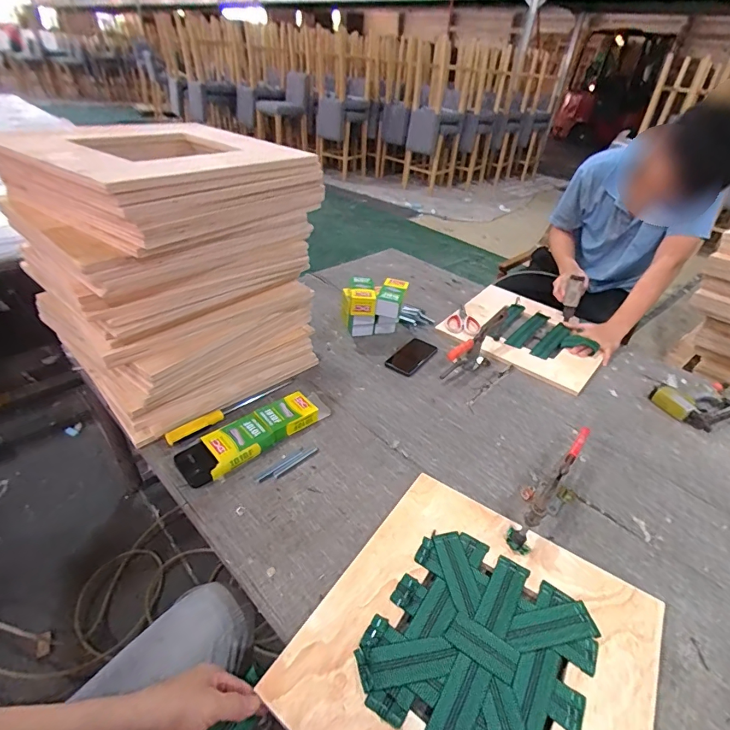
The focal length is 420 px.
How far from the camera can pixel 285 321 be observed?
97.1cm

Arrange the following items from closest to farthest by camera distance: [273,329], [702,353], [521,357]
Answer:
[273,329] → [521,357] → [702,353]

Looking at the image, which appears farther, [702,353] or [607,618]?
[702,353]

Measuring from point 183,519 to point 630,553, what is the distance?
3.714ft

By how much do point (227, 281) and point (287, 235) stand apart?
0.523 feet

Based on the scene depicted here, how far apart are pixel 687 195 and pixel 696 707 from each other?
1199mm

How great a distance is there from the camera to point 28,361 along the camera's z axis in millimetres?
1786

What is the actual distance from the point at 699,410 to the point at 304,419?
90.4 centimetres

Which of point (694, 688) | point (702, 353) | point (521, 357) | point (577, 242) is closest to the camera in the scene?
point (694, 688)

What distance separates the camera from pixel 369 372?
1.057 metres

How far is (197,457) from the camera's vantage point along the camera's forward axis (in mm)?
764

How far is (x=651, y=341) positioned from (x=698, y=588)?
1.948 m

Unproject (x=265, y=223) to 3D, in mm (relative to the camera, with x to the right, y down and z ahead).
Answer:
(-191, -271, 804)

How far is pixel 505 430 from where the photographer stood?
2.993 ft

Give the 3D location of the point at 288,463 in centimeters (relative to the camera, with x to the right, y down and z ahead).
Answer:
(-14.5, 18.6, 79.1)

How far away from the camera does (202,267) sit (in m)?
0.746

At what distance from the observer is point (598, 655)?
553 mm

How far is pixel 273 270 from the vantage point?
885 mm

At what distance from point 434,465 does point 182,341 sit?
53.6cm

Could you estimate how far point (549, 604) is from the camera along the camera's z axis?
23.76 inches

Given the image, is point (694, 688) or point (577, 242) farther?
point (577, 242)

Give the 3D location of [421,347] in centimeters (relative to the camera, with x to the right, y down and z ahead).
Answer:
(15.5, -4.9, 115.1)

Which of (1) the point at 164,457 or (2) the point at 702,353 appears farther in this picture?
(2) the point at 702,353
